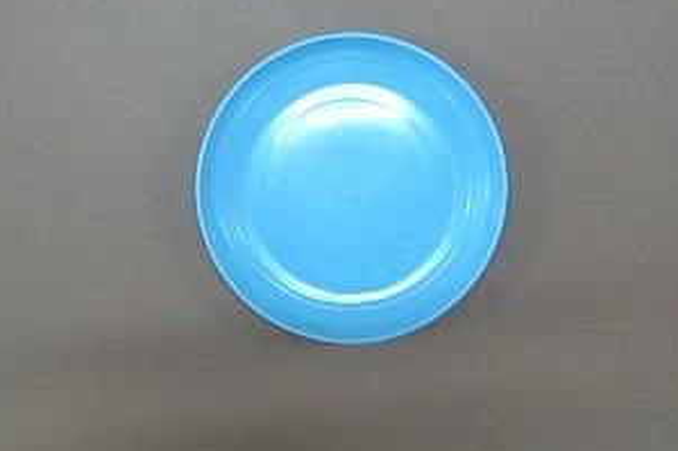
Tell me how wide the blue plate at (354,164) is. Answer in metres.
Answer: Approximately 0.196 metres.
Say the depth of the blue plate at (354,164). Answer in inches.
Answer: The blue plate at (354,164) sits about 22.6 inches away.
